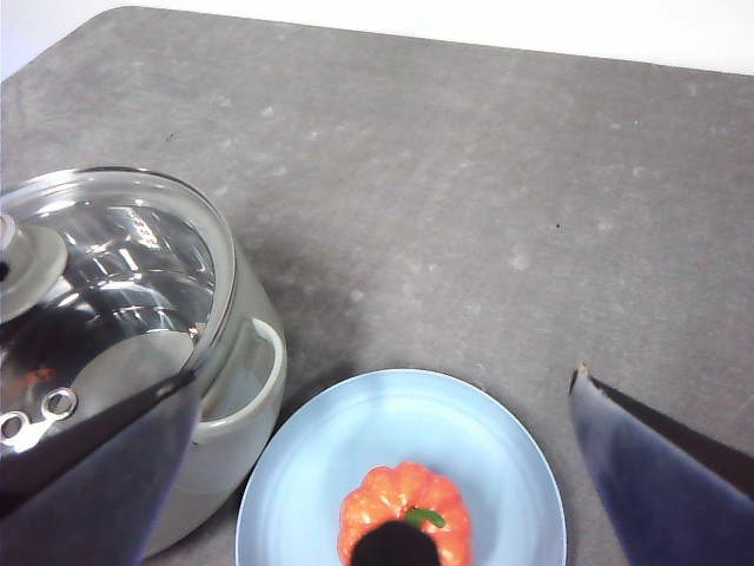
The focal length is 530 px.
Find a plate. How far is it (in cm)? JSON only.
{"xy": [352, 436], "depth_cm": 38.2}
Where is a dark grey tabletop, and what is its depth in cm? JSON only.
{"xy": [471, 177], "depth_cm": 53.8}
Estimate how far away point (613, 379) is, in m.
0.391
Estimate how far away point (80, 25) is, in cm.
86.2
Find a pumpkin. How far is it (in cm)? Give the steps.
Location: (382, 497)
Endpoints: (341, 514), (468, 514)
Span in the image = 468 - 341 = 127 px
Actual span ~ 7.2 cm
Distance from the camera = focal length * actual span / span in the image = 530 * 7.2 / 127 = 30.0 cm
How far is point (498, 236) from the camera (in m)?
0.487
